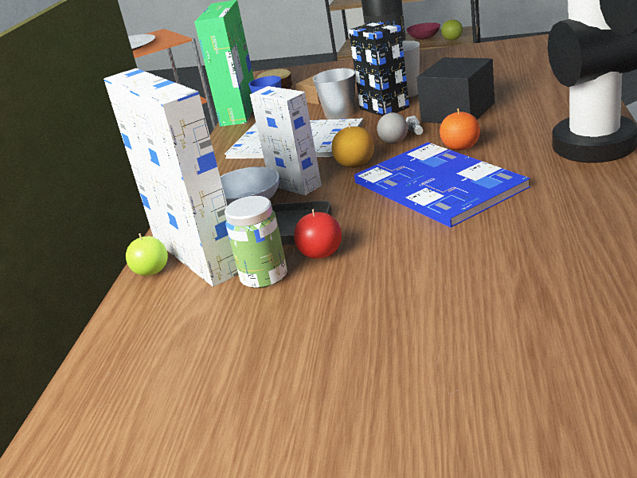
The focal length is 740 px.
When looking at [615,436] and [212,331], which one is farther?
[212,331]

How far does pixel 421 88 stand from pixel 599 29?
38.3 cm

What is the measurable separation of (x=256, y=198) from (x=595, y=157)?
1.809 feet

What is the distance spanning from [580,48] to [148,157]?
64.7 cm

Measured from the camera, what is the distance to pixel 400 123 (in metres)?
1.34

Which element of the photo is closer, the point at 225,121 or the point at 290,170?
the point at 290,170

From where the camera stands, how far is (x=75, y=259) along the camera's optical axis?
1.60 metres

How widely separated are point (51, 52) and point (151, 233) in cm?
59.7

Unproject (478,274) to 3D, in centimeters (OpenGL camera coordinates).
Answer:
(20.7, -4.6, -95.5)

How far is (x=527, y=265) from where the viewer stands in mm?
955

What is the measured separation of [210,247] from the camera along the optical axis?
1.01 m

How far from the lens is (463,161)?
1.22 meters

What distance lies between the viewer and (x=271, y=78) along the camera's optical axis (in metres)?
1.61

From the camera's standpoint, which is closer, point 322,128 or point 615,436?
point 615,436

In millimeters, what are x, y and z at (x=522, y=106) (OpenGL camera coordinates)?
(395, 256, -1430)

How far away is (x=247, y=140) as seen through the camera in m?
1.49

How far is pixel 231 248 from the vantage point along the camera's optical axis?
103.2 centimetres

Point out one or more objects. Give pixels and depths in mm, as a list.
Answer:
- box (455, 88): 1367 mm
- cup (336, 92): 1492 mm
- book (442, 183): 1164 mm
- jar (255, 241): 971 mm
